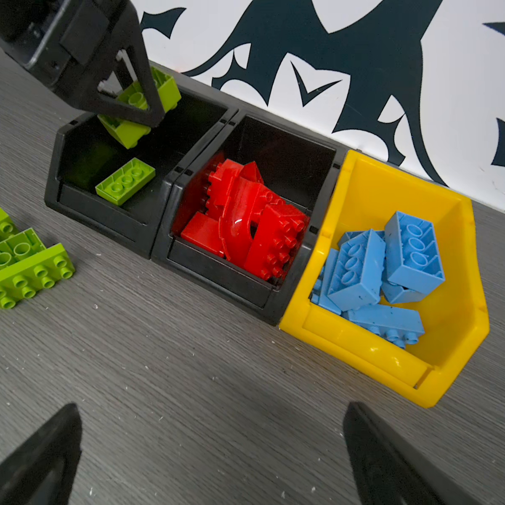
The distance between the lens and the lime green lego at (30, 276) is 235 millimetres.
The distance between the lens and the end black bin at (299, 162) is 305 millimetres.
The distance between the lens and the yellow container is 284 millimetres.
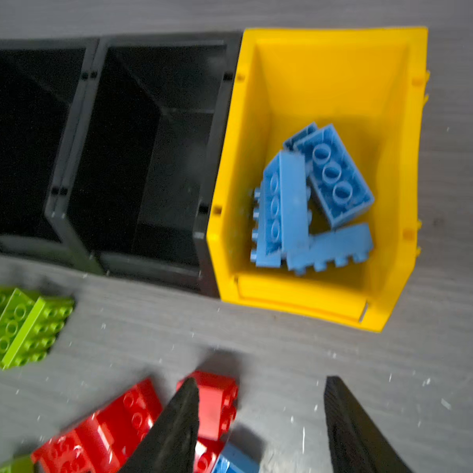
The distance between the lens and the yellow container is 201 millimetres.
The distance between the lens and the red lego at (218, 388) is 203 millimetres.
The distance between the lens and the light blue lego at (336, 245) is 197 millimetres.
